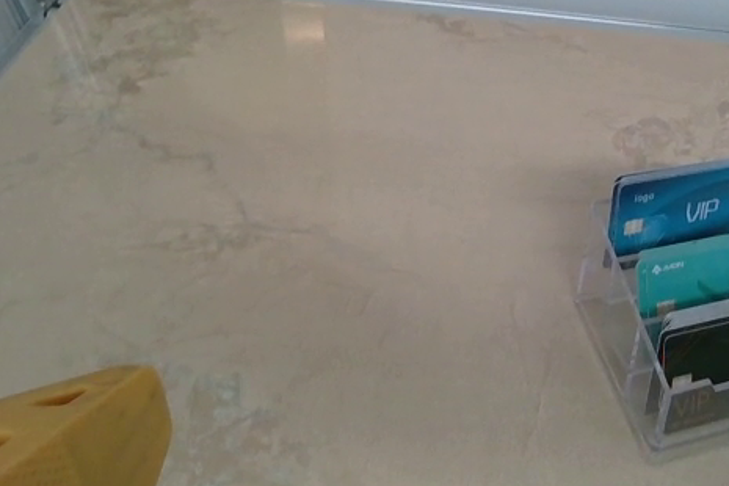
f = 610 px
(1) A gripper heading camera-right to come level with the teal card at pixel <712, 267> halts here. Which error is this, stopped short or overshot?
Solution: Stopped short.
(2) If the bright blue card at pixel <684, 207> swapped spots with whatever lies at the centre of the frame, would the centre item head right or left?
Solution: Right.
